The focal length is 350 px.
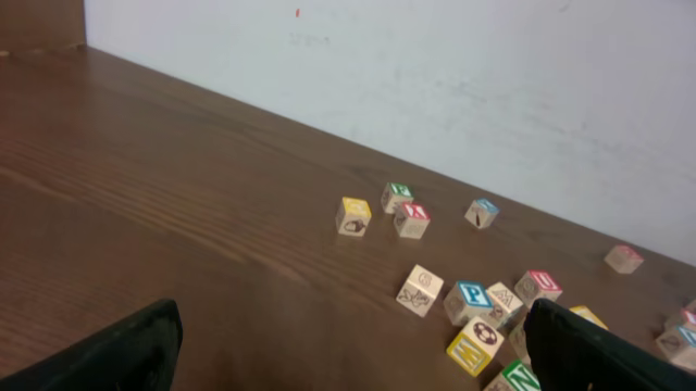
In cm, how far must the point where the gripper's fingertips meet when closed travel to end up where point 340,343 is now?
20.2

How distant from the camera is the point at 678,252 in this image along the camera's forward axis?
62.8 centimetres

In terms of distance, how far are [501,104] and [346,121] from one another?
0.817 feet

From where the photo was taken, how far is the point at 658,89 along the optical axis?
50.6 centimetres

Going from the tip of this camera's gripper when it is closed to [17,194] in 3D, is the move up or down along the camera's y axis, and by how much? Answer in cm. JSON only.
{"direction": "up", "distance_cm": 3.5}

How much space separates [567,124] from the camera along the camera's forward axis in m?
0.548

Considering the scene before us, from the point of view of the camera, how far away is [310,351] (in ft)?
0.870

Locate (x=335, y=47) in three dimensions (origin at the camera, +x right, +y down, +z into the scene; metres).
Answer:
(-0.024, -0.230, 0.545)

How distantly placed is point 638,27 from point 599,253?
0.330m

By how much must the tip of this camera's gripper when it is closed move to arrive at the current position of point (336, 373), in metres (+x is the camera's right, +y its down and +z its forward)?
(-0.009, 0.096, 0.162)

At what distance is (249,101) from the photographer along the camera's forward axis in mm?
612

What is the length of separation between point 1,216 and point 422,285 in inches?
13.80

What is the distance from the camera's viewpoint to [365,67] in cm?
55.4

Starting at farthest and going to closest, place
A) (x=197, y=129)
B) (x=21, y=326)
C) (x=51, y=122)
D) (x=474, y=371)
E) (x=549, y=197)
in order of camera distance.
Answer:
(x=549, y=197), (x=197, y=129), (x=51, y=122), (x=474, y=371), (x=21, y=326)

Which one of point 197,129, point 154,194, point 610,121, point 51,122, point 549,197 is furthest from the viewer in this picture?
point 549,197

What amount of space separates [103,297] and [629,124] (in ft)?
2.264

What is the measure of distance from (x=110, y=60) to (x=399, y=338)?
2.079ft

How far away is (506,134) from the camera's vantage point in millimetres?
570

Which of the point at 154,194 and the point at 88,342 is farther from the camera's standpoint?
the point at 154,194

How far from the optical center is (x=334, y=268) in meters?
0.347

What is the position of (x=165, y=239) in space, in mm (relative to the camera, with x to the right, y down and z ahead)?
(-163, 38, 311)

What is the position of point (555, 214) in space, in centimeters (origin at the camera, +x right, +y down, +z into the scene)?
(36.4, 3.3, 62.6)

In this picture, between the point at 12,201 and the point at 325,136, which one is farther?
the point at 325,136

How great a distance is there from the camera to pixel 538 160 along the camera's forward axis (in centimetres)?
58.3

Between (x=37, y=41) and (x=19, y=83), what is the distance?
134 millimetres

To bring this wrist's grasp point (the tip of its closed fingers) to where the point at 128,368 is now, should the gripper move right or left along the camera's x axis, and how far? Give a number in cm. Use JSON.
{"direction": "left", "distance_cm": 4.6}

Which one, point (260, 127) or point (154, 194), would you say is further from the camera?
point (260, 127)
